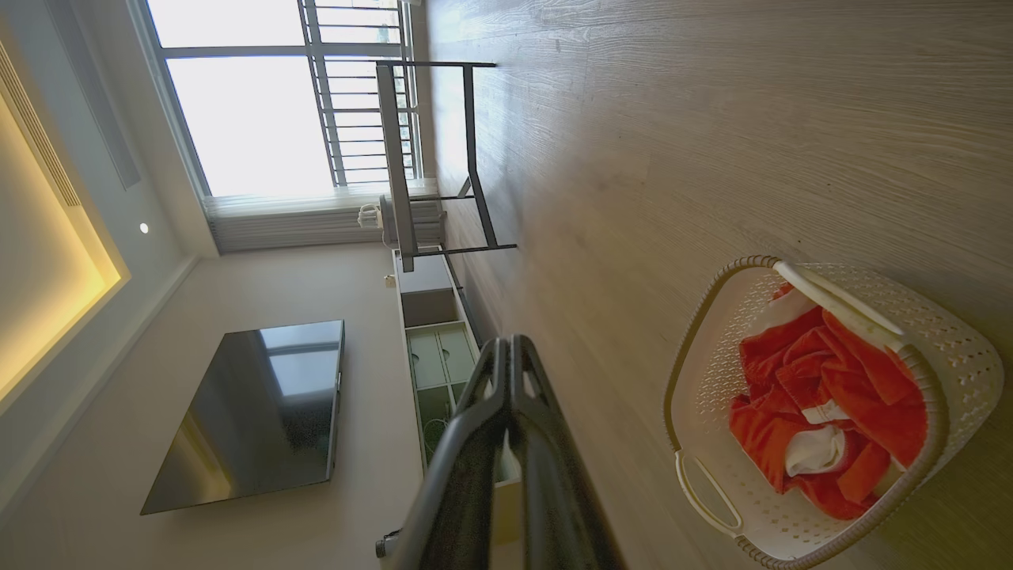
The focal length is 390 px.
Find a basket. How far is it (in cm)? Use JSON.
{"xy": [789, 537], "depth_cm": 41.2}
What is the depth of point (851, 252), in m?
0.414
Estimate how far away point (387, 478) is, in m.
1.712
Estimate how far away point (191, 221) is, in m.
3.048
